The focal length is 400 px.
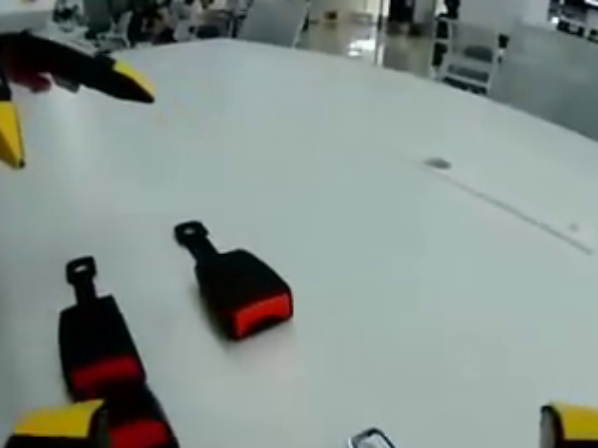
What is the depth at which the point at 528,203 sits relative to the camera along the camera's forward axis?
473 mm

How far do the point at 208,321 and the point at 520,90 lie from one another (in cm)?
103.9

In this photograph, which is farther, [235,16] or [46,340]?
[235,16]

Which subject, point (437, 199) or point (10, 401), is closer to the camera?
point (10, 401)

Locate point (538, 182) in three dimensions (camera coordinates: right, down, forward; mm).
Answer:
(362, -66, 536)

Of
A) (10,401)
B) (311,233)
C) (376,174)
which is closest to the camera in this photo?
(10,401)

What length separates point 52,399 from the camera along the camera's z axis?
206mm

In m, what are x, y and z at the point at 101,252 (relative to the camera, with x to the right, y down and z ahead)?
(-0.180, 0.025, 0.338)

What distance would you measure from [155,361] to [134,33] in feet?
19.785

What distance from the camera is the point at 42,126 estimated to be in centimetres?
64.3

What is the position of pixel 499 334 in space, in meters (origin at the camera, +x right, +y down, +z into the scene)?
(0.156, 0.085, 0.278)

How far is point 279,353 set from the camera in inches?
10.17

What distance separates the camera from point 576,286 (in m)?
0.329

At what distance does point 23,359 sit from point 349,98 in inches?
30.34

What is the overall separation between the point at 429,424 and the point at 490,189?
0.374m

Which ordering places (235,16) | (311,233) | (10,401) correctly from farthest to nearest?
(235,16), (311,233), (10,401)

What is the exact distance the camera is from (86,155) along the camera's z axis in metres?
0.526

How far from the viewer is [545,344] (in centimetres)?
26.8

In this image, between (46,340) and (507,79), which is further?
(507,79)

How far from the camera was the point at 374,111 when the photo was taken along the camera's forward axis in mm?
760

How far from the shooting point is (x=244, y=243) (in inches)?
14.34

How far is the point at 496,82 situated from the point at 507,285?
0.888 metres

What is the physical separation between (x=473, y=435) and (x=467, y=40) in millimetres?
3117
